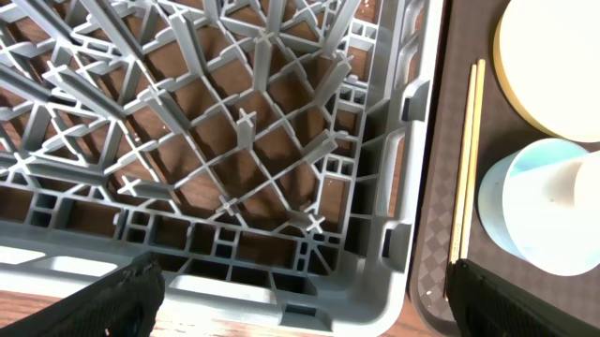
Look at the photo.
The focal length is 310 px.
From the wrist camera, does the grey dish rack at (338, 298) show up left or right of the gripper? Answer: right
tell me up or down in the wrist image to point at the grey dish rack Answer: down
Forward distance along the gripper's axis, fingertips to the grey dish rack, in mm? Answer: 75
